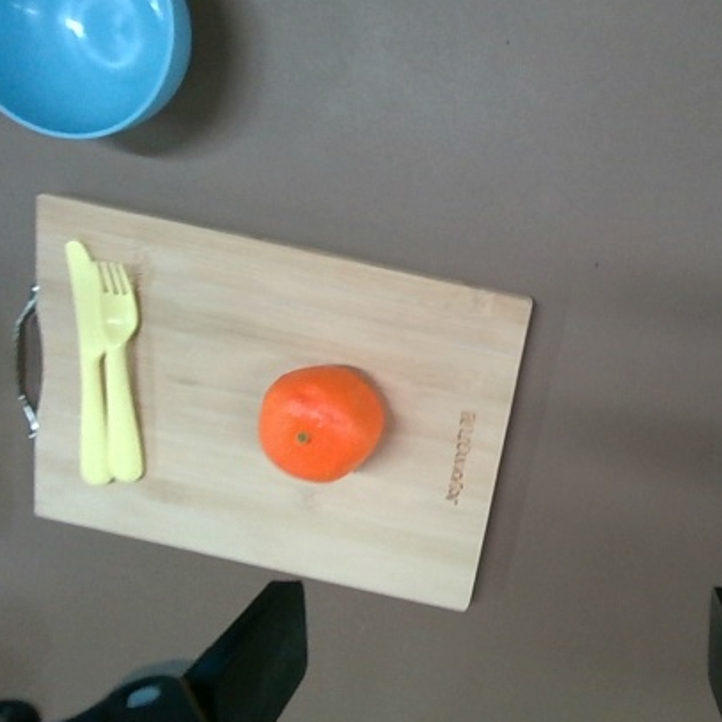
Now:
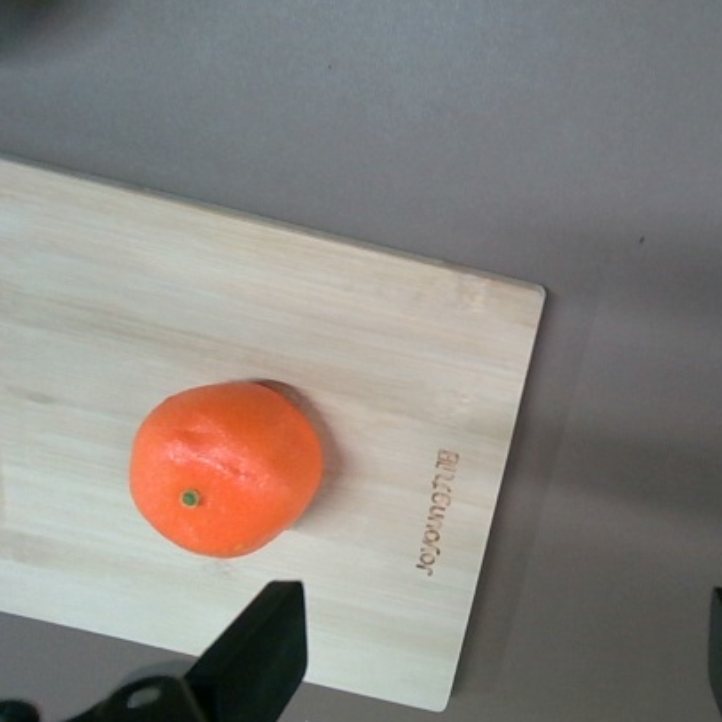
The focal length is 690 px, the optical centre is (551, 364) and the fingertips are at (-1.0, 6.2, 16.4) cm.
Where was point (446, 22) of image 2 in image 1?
[463, 127]
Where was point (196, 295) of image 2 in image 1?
[297, 307]
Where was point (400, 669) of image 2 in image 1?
[434, 578]
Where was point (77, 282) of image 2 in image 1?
[217, 301]
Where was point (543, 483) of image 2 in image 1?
[535, 437]
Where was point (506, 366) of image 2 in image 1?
[507, 351]
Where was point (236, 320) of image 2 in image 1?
[324, 324]
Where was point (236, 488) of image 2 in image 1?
[331, 431]
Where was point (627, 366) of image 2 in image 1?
[590, 352]
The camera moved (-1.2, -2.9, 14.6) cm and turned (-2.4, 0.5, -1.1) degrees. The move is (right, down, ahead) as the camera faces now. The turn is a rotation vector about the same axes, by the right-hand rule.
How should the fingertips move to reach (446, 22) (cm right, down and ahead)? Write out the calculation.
Match in image 1: (463, 127)
Lens distortion: small
With the camera's turn undone = (463, 127) rotated by (2.4, -0.5, 1.1) degrees = (460, 92)
Shift in y = 92 - 22 = 70 px
Pixels from centre = 92 - 364 = -272 px
Depth = (focal length * move down - pixels from centre * move ahead) / shift = (690 * (-2.9) - (-272) * 14.6) / 70 = (-2001 - (-3971.2)) / 70 = 1970.2 / 70 = 28.1 cm
Right of the camera: about -4.3 cm
Down from the camera: about -14.1 cm
From the fingertips = (right, down, depth) - fingertips = (-4.3, -14.1, 28.1) - (-1.0, 6.2, 16.4) = (-3.3, -20.3, 11.7) cm
If I closed now, would that point be between the fingertips? no
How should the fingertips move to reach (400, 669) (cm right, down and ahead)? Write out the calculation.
Match in image 1: (434, 578)
Lens distortion: small
With the camera's turn undone = (434, 578) rotated by (2.4, -0.5, 1.1) degrees = (425, 545)
Shift in y = 545 - 669 = -124 px
Pixels from centre = 545 - 364 = 181 px
Depth = (focal length * move down - pixels from centre * move ahead) / shift = (690 * (-2.9) - 181 * 14.6) / (-124) = (-2001 - 2642.6) / (-124) = -4643.6 / (-124) = 37.4 cm
Right of the camera: about -8.3 cm
Down from the camera: about 16.7 cm
From the fingertips = (right, down, depth) - fingertips = (-8.3, 16.7, 37.4) - (-1.0, 6.2, 16.4) = (-7.3, 10.5, 21.0) cm
If I closed now, would that point be between the fingertips? no
